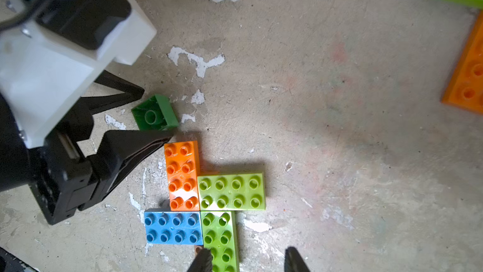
Question: Suppose a haze effect is added that grows stronger toward the top of the picture; which of the blue brick at (173, 227) or the orange brick at (182, 176) looks hazier?
Answer: the orange brick

Question: If you index the photo as a matrix with rows counted from the top, does the blue brick at (173, 227) sit in an earlier row than the orange brick at (182, 176)?
Answer: no

Question: Which edge of the orange brick at (182, 176), left or right as the camera sees it, should a person grab to hold it at the end farthest from the gripper?
Answer: left

Question: If a tool sits on the left side of the orange brick at (182, 176) in the camera's view and pushes it sideways, will the orange brick at (182, 176) move away from the gripper?
Answer: no

